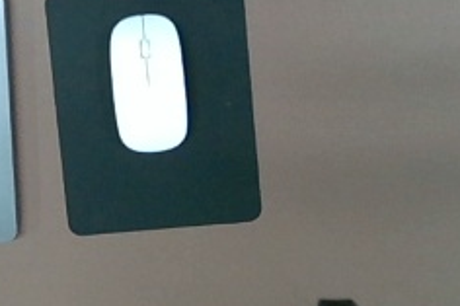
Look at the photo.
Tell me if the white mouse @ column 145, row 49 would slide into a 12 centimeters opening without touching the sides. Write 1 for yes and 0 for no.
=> 1
